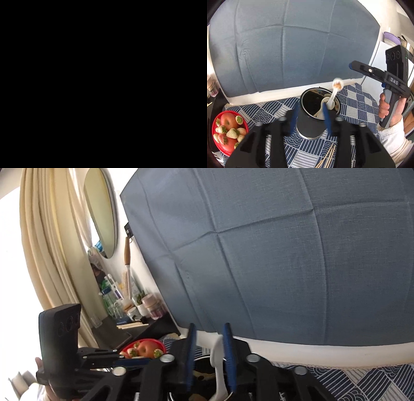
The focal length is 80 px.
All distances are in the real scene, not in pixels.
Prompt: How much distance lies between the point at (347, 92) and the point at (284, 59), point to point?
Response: 42.2 cm

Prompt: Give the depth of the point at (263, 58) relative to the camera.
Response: 26.7 cm

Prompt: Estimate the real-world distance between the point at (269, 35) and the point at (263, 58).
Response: 9.3 cm

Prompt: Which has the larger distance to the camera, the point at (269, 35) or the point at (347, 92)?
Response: The point at (347, 92)

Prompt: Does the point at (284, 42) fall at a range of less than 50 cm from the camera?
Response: Yep

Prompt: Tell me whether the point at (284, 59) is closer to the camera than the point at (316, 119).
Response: Nope

